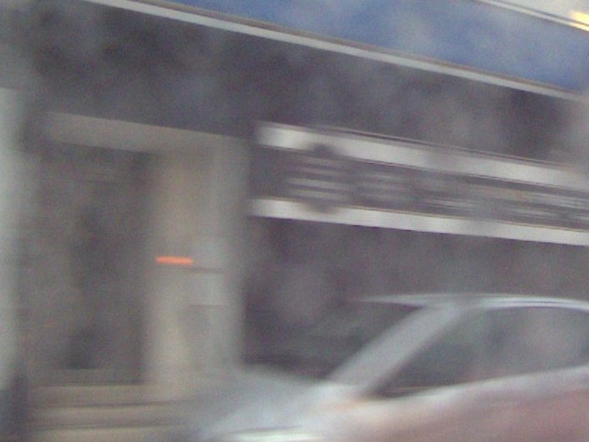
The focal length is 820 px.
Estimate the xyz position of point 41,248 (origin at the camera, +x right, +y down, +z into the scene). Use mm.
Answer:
(-2259, 246, 7539)

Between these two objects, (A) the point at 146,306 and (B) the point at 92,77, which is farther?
(A) the point at 146,306

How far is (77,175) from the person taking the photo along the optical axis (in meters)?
9.00

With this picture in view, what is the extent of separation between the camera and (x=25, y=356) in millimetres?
7388

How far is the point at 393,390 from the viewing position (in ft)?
16.5

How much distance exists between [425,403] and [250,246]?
145 inches

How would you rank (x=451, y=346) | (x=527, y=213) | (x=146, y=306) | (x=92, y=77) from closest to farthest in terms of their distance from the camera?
(x=451, y=346) → (x=92, y=77) → (x=146, y=306) → (x=527, y=213)

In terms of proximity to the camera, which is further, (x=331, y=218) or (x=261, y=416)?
(x=331, y=218)

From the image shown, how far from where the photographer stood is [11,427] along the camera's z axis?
7.27m

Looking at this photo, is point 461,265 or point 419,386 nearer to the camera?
point 419,386

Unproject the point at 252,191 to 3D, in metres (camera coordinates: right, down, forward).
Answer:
(-0.42, -0.28, 8.42)

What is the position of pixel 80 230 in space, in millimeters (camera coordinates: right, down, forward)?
(-8873, 423, 34899)

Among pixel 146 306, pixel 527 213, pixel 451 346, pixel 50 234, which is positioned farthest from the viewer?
pixel 527 213

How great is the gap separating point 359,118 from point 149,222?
2579mm

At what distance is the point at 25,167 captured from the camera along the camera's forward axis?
753 cm

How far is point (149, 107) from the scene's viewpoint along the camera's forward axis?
316 inches

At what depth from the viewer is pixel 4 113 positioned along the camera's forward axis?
8451 mm

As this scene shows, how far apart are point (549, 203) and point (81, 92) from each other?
5700mm

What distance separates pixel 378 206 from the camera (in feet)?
29.3

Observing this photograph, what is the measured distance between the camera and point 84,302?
895 centimetres

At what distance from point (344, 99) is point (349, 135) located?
1.33ft

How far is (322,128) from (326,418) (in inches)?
174

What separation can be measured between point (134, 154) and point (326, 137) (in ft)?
7.18
